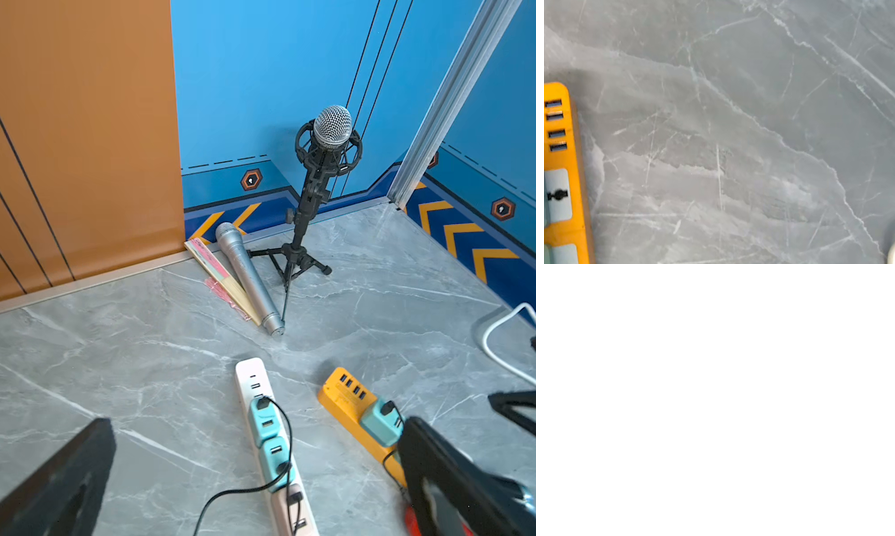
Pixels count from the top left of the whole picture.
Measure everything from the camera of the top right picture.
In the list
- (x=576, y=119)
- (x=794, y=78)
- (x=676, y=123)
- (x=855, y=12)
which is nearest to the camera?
(x=576, y=119)

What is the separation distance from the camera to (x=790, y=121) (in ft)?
1.012

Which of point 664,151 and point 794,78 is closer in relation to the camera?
point 664,151

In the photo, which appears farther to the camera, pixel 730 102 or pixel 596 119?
pixel 730 102

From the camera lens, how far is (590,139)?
26.2 cm

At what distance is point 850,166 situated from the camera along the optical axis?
0.312 m

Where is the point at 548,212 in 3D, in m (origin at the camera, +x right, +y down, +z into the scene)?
(-0.117, 0.051, 0.210)

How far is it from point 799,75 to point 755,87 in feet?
0.135

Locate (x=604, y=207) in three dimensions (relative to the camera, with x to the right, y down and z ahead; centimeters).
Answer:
(-9.2, 5.6, 25.3)

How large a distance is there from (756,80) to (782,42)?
43 millimetres

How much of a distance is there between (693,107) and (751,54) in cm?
7.2

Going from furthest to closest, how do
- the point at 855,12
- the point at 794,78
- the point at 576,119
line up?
the point at 855,12, the point at 794,78, the point at 576,119

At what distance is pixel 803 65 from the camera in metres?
0.324

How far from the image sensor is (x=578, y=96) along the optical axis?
26.7 centimetres

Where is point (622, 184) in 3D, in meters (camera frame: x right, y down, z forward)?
(-0.080, 0.039, 0.260)

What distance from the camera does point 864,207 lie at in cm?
30.7

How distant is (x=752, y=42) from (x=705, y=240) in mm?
167

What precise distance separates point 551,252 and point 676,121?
0.446 ft

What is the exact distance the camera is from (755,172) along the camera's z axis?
0.290m

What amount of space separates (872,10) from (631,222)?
0.287 m

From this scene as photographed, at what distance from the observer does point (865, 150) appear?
0.319 meters

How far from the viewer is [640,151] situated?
0.886 feet

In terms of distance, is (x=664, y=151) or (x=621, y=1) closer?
(x=664, y=151)
